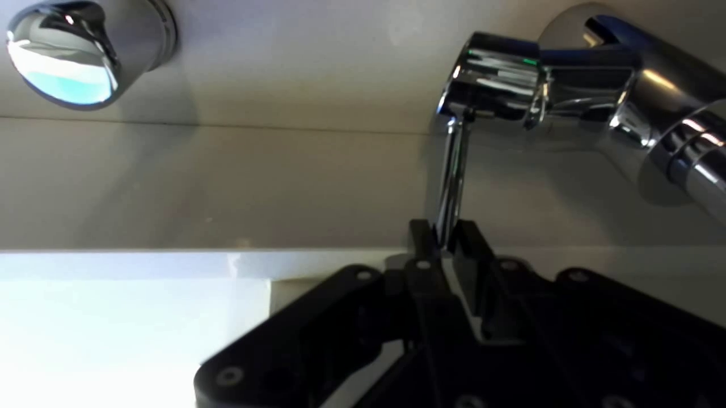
1. At which pixel can you see a faucet handle, and how far away, in centimetres? If it isn't there, say "null".
(452, 176), 17 centimeters
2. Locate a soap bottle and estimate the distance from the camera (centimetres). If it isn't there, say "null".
null
